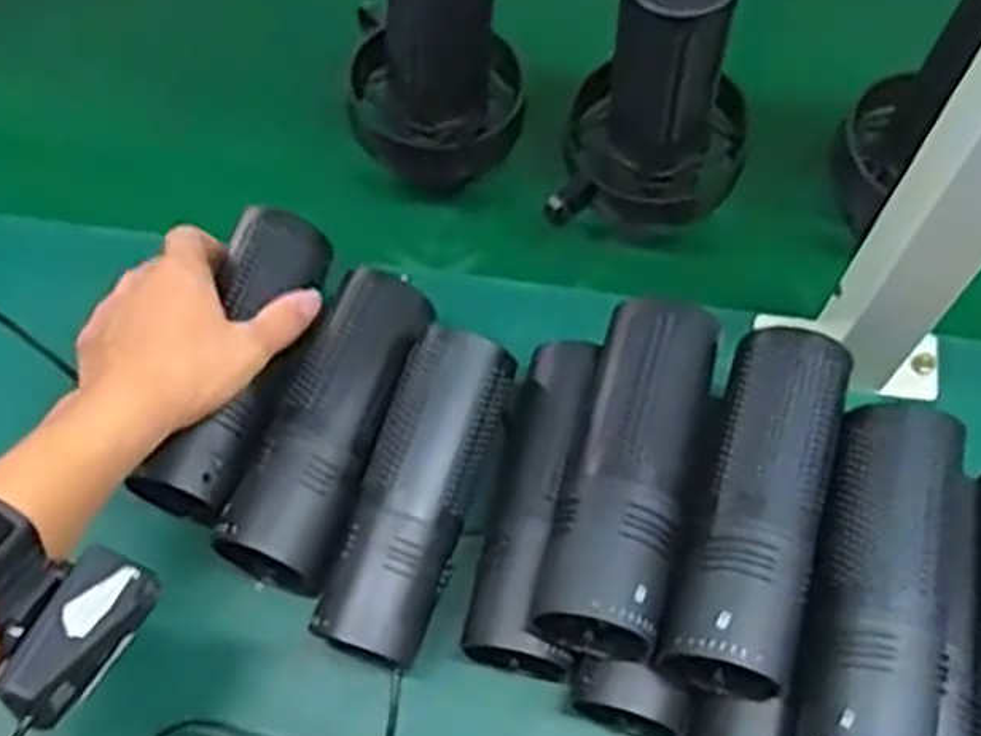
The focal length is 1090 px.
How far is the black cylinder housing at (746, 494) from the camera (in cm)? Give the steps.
Endpoints: (807, 331), (715, 692)
Physical size ≈ 17.1 cm
Apparent size = √((807 - 715)² + (692 - 331)²) = 373 px
Distance = focal length × physical size / apparent size = 1090 × 17.1 / 373 = 50.0 cm
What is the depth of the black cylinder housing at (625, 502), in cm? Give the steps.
Endpoints: (680, 302), (585, 654)
Physical size ≈ 16.7 cm
Apparent size = √((680 - 585)² + (654 - 302)²) = 365 px
Distance = focal length × physical size / apparent size = 1090 × 16.7 / 365 = 49.9 cm
